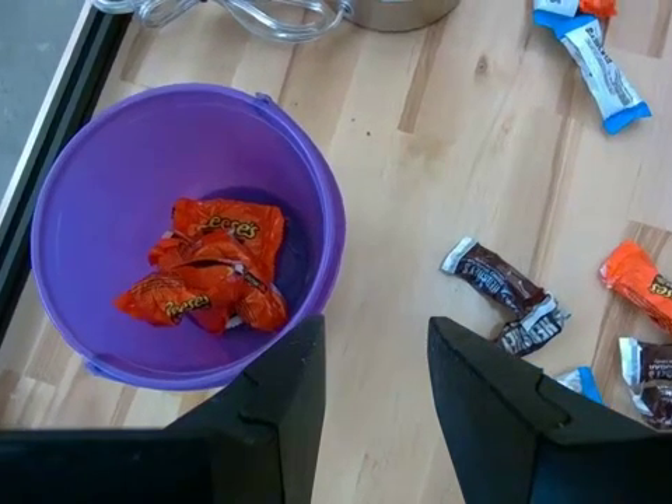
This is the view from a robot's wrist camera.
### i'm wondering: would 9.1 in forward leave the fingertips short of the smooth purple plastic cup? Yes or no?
no

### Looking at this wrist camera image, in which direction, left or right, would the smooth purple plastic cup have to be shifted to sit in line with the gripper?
right

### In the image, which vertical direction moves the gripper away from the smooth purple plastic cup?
down

